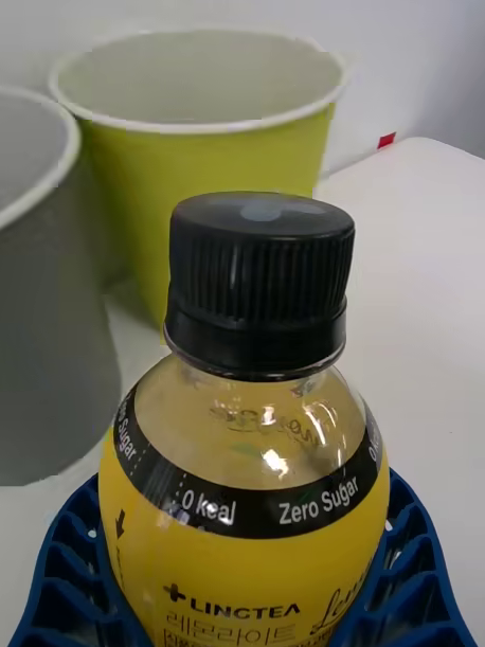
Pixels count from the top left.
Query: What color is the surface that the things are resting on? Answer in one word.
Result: White
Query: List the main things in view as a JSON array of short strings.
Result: ["bottle with black cap", "yellow-green container", "gray container", "blue gripper", "white surface", "small red mark"]
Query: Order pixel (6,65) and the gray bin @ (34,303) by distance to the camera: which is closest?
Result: The gray bin @ (34,303).
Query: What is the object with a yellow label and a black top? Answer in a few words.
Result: A plastic drink bottle
